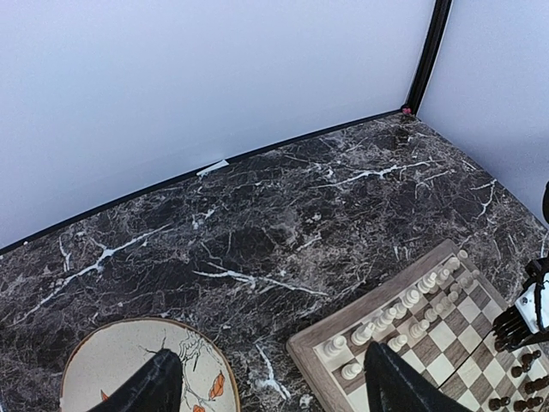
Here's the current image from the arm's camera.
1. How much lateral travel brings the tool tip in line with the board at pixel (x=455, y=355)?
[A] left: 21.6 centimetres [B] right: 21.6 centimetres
[B]
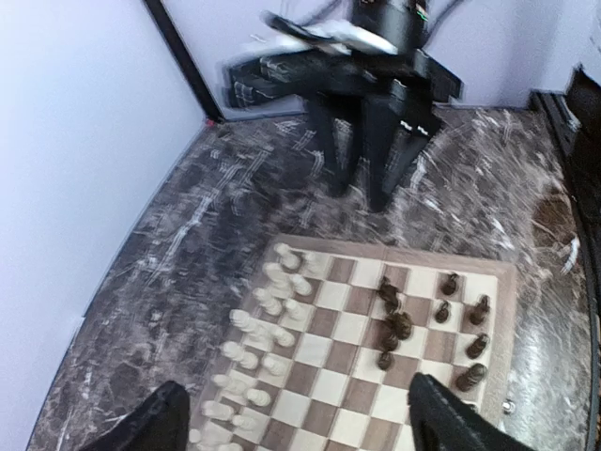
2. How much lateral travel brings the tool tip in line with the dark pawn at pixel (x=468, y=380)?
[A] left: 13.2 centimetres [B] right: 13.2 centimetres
[B]
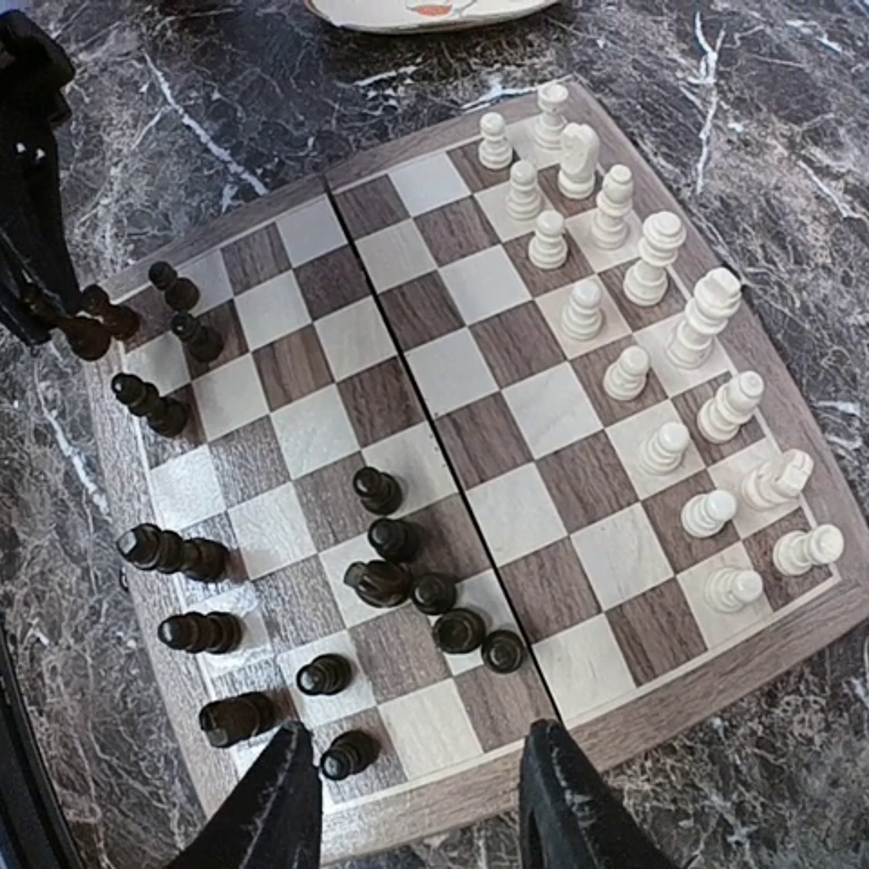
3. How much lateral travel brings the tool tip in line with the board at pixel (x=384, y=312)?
left: 1.5 centimetres
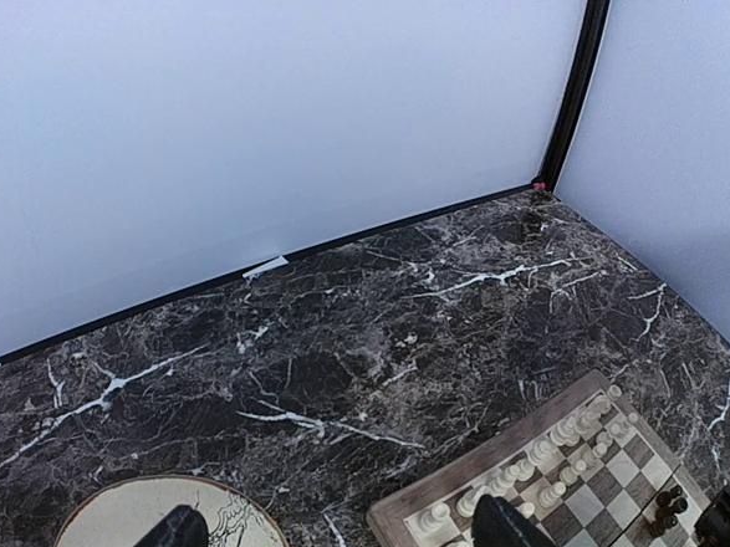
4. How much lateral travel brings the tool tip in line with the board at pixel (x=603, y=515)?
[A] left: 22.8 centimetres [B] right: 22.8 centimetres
[B]
